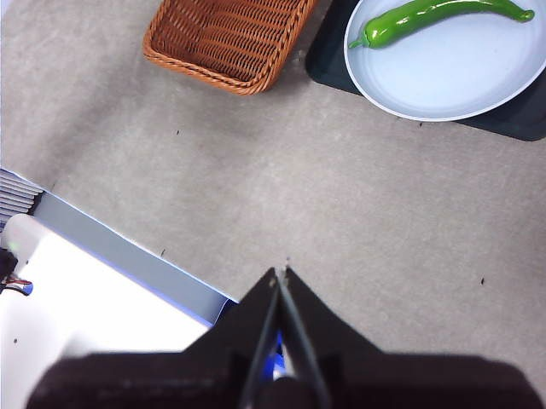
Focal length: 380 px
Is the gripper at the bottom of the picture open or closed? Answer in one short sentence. The gripper looks closed, with its dark fingers meeting in the middle.
Estimate, in the real 3D scene, the distance from the basket at pixel [223, 41] to pixel [348, 267]. Looks like 32.9 cm.
Can you tell how much farther the camera is from pixel [20, 147] than from pixel [219, 276]? Close to 16.8 cm.
camera to the basket at pixel [223, 41] distance pls 50.1 cm, roughly.
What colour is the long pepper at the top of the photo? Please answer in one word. Green
How far from the camera would you say pixel [348, 267] is? Maybe 39.1 cm.
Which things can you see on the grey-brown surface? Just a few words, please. A wicker basket, a plate, a pepper and a black tray
